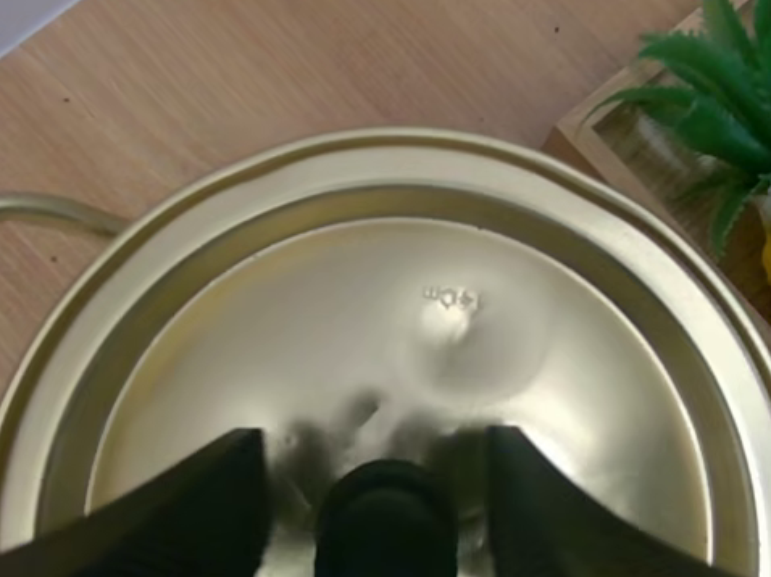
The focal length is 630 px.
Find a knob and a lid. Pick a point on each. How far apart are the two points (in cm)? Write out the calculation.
Knob: at (386, 548), depth ≈ 9.6 cm
Lid: at (449, 316), depth ≈ 13.6 cm
Gap across the image ≈ 3.6 cm
Depth gap = 13.6 - 9.6 = 4.0 cm
Total distance = √(gap across the image² + depth gap²) = √(3.6² + 4.0²) = 5.4 cm
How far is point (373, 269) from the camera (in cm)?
13.8
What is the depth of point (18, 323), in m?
0.203
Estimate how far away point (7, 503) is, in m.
0.125
